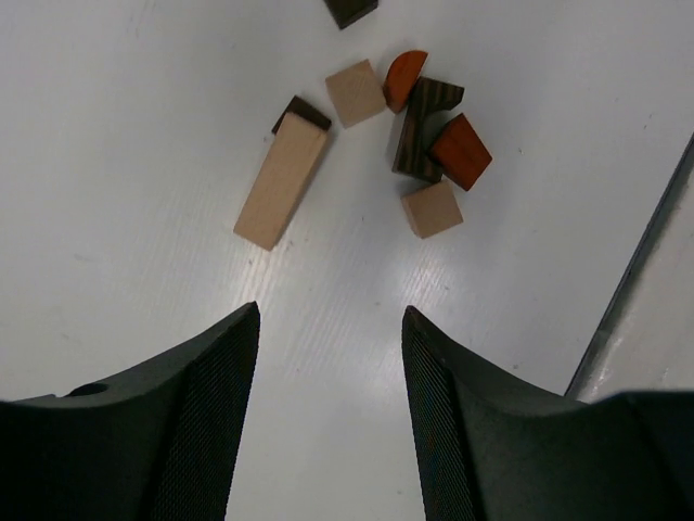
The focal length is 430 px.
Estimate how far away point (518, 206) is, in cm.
30.4
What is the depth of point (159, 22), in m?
0.282
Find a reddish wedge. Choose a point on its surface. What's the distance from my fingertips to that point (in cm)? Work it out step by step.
Where the fingertips would meet: at (328, 313), depth ≈ 14.9 cm
Reddish wedge: at (461, 152), depth ≈ 27.2 cm
Ahead = object depth − fingertip depth = 27.2 − 14.9 = 12.3 cm
Right of the fingertips ≈ 8.0 cm
Down from the fingertips ≈ -8.9 cm
Straight-line distance = √(ahead² + right² + down²) = √(12.3² + 8.0² + (-8.9)²) = 17.2 cm
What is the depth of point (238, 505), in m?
0.351
